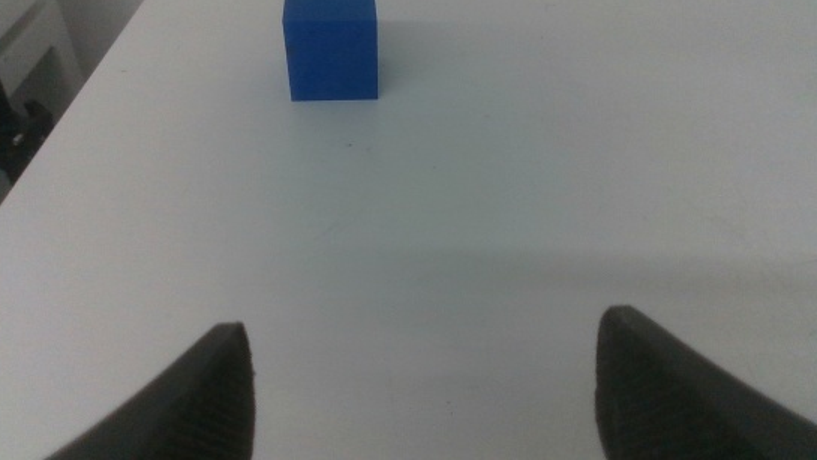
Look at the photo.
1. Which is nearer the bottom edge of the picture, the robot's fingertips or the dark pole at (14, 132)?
the robot's fingertips
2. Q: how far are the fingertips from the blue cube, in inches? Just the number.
11.5
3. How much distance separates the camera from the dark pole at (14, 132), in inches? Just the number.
17.9
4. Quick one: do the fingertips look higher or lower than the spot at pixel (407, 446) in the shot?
higher
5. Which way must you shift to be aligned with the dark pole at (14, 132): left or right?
left
